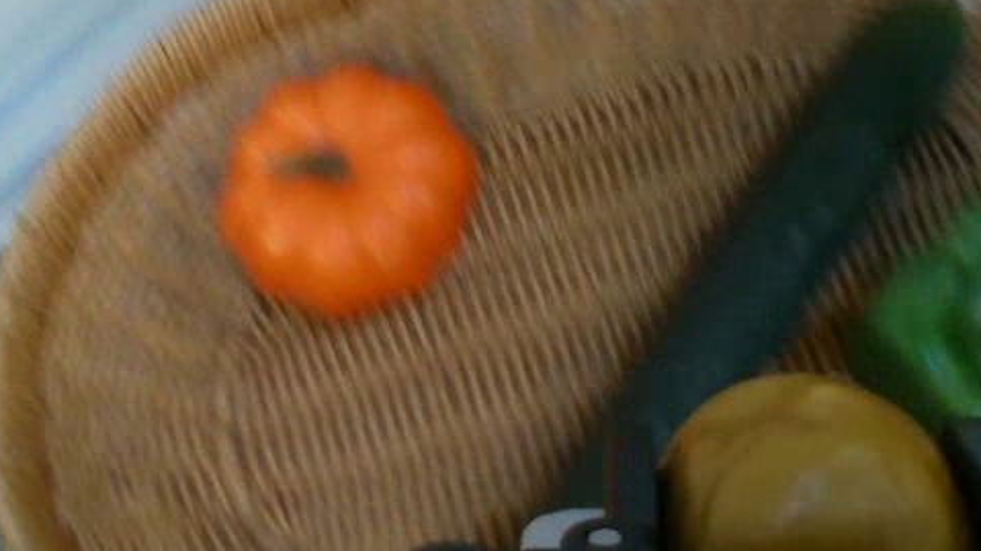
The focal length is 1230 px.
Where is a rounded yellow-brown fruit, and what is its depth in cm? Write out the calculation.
Pixel: (816, 521)
Edge pixels: (677, 542), (962, 518)
Apparent size = √((962 - 677)² + (542 - 518)²) = 286 px
Physical size ≈ 3.6 cm
Depth = focal length · physical size / apparent size = 1230 · 3.6 / 286 = 15.5 cm
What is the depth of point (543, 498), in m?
0.381
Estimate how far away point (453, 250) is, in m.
0.419
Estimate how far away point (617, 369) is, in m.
0.396
